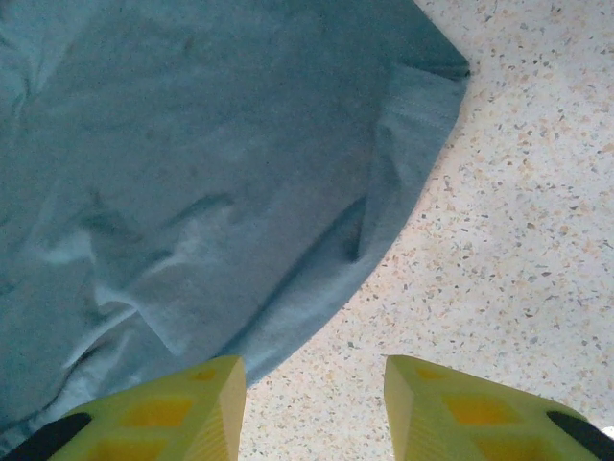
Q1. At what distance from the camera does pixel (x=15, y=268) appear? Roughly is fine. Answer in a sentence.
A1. I'd estimate 40 centimetres.

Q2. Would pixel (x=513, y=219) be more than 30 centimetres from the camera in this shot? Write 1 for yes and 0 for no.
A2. 0

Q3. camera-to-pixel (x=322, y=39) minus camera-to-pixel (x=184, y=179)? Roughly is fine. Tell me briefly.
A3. Approximately -6 centimetres.

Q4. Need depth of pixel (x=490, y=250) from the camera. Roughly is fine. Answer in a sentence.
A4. It's about 19 centimetres away.

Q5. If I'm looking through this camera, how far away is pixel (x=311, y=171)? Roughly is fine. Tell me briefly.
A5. Estimated at 24 centimetres.

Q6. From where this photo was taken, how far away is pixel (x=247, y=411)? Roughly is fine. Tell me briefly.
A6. 27 centimetres or so.

